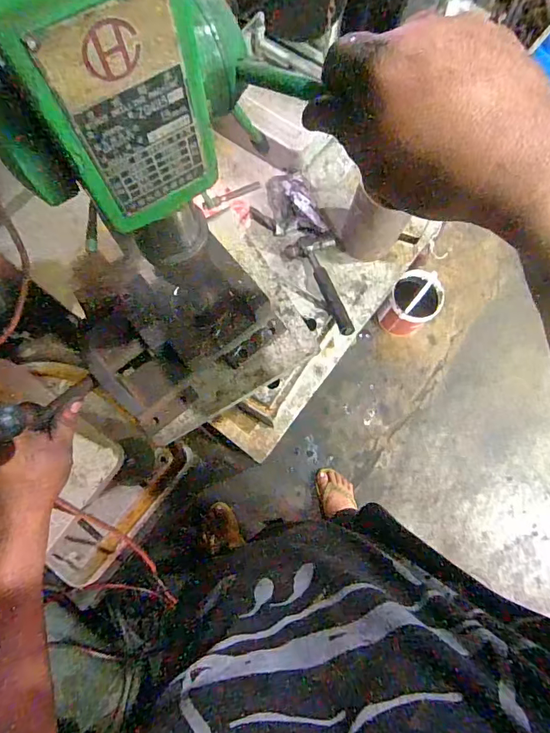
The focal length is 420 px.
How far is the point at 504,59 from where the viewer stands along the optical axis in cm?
19.4

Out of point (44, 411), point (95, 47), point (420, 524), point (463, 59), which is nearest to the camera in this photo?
point (95, 47)

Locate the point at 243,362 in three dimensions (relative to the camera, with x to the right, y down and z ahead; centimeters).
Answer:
(-4.0, -0.5, 53.5)

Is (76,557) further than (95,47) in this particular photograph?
Yes

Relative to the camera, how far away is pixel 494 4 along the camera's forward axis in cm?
127.8

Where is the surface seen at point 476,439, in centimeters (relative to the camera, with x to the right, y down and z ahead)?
(74.4, 26.9, 156.0)

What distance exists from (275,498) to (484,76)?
1415mm

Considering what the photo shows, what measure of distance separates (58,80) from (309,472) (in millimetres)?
1438

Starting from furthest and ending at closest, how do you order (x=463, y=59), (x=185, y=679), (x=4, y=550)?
(x=4, y=550) → (x=185, y=679) → (x=463, y=59)

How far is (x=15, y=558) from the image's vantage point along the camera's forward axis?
16.35 inches

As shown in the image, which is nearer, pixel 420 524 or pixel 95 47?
pixel 95 47

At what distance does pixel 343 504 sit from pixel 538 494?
709 mm

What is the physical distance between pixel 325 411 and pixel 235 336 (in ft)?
3.575

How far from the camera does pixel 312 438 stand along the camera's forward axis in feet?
5.065

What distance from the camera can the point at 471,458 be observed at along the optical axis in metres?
1.539

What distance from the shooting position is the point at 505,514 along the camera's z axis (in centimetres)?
149.8

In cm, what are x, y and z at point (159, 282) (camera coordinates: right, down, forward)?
(-13.6, -9.9, 50.1)

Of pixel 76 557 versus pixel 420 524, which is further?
pixel 420 524

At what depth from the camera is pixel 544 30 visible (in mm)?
1216

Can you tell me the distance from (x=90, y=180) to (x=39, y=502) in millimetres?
354

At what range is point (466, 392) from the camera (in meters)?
1.610

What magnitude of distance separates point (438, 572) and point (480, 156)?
13.53 inches

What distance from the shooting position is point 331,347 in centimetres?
88.8
